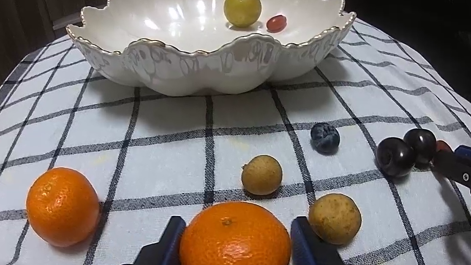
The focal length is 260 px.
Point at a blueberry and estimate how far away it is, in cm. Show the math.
Pixel: (324, 134)
Endpoints: (325, 122), (325, 153)
Apparent size = 153 - 122 = 31 px
Actual size ≈ 2.1 cm
Depth = focal length * actual size / apparent size = 260 * 2.1 / 31 = 17.6 cm
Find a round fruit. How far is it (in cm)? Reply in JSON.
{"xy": [235, 249], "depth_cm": 9.1}
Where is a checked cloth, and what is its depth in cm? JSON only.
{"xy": [157, 157], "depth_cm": 16.9}
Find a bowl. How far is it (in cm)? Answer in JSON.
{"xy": [207, 52], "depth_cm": 14.3}
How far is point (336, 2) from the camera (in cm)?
23.2
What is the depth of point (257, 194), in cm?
14.4
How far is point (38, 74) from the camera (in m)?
0.252
